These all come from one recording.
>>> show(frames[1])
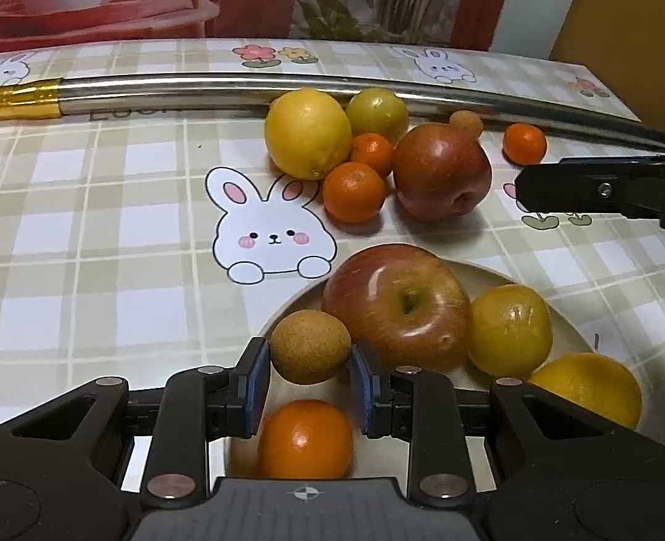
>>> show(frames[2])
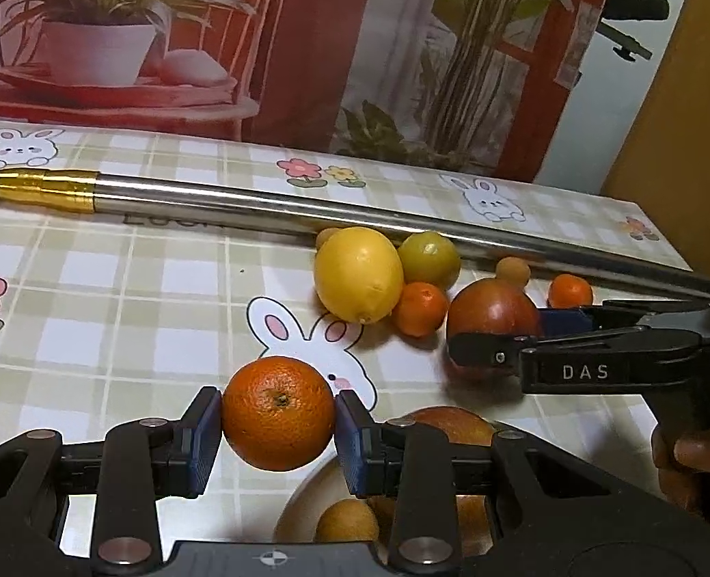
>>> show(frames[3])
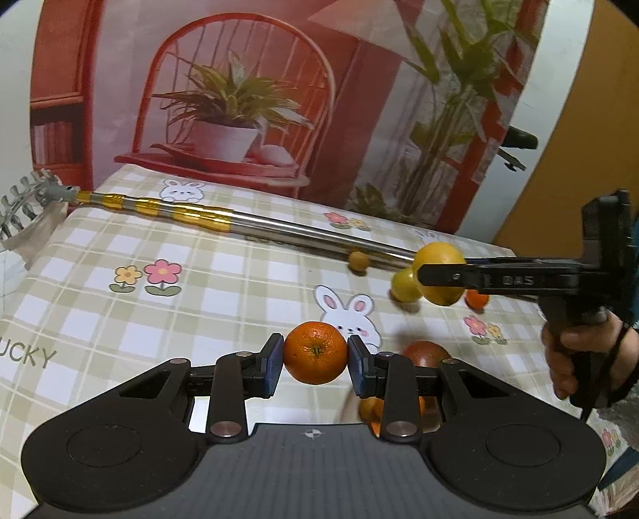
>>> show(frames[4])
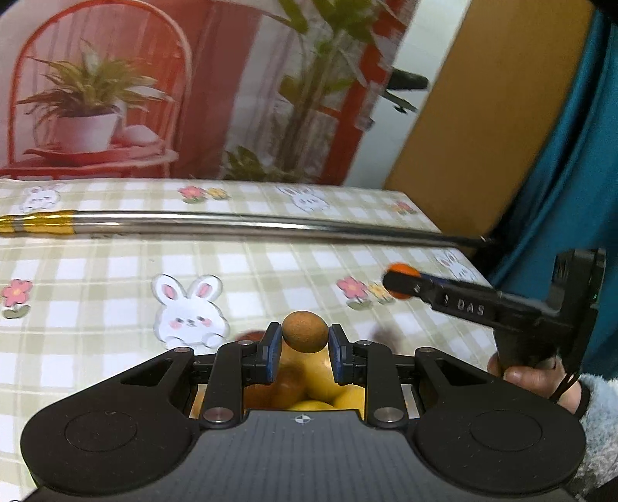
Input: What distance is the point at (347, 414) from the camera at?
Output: ~65 mm
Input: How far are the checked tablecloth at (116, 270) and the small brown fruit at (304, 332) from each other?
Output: ~248 mm
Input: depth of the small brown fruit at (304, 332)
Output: ~143 mm
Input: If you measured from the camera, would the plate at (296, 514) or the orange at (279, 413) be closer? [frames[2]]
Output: the orange
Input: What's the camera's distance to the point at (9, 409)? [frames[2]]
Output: ~209 mm
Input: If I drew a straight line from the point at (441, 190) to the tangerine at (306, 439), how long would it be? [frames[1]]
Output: ~167 mm
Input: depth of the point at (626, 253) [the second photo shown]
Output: ~555 mm
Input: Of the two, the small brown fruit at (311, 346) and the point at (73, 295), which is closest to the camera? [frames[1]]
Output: the small brown fruit at (311, 346)
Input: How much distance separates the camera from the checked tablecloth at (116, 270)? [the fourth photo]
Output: ~274 mm
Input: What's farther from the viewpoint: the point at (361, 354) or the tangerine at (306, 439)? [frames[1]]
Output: the tangerine at (306, 439)
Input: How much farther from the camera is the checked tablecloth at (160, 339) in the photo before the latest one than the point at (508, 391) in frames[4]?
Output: 179 mm
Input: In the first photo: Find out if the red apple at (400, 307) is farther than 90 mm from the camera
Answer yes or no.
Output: yes
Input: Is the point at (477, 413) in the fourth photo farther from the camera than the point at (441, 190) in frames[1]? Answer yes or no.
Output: no
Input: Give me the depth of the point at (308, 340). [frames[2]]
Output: ~312 mm
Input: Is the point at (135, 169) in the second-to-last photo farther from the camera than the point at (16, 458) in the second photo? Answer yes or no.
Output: yes
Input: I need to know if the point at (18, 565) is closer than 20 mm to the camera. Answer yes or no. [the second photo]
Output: no
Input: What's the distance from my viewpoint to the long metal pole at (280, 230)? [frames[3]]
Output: ~398 mm
